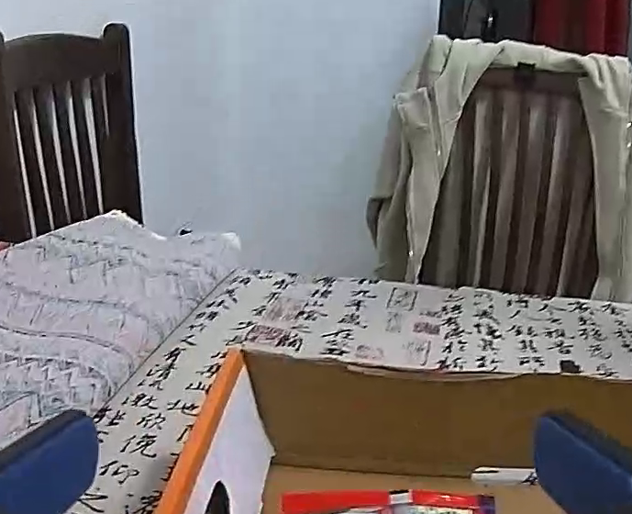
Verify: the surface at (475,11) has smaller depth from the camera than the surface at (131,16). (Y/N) N
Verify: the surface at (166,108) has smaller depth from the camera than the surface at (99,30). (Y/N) N
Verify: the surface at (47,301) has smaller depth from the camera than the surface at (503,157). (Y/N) Y
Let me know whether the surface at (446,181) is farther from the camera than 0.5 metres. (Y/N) Y
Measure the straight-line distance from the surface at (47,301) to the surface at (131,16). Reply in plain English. Approximately 0.84 metres.
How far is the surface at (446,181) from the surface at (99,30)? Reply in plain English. Roughly 0.71 metres.
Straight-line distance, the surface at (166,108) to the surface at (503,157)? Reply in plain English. Around 0.70 metres, point to point.
